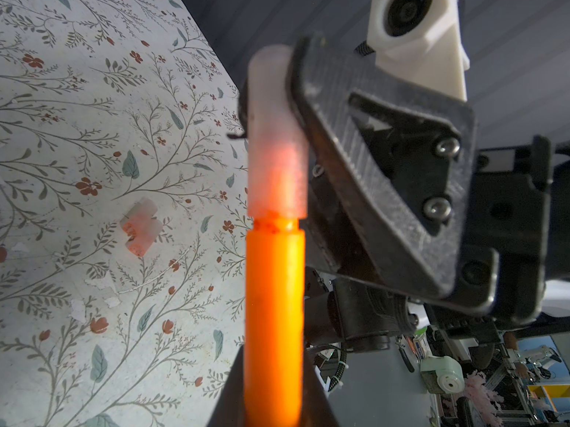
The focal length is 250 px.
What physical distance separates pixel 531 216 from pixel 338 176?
81 millimetres

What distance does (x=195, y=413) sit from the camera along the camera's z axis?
21.7 centimetres

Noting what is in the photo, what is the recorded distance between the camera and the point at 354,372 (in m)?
0.44

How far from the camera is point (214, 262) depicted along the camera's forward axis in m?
0.30

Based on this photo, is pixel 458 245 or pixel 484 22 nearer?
pixel 458 245

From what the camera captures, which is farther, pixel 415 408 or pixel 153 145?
pixel 415 408

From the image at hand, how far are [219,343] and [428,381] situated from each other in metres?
0.66

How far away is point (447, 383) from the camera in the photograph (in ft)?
2.08

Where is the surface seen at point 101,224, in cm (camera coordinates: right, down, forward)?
(-16.6, 0.9, 21.4)

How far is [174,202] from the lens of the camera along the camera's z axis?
0.936 feet

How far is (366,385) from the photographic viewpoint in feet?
1.48

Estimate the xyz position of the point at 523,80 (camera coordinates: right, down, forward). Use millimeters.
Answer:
(378, -199, 421)

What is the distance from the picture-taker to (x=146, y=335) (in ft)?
0.69

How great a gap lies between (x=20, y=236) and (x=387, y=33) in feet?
0.88

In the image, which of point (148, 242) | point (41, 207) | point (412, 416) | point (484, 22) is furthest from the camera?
point (412, 416)

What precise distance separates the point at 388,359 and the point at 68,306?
1.959ft

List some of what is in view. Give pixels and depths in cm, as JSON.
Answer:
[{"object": "orange pen", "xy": [274, 319], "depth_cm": 5.6}, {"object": "translucent pen cap", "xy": [274, 148], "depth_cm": 5.7}]

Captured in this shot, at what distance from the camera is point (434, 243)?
3.06 inches
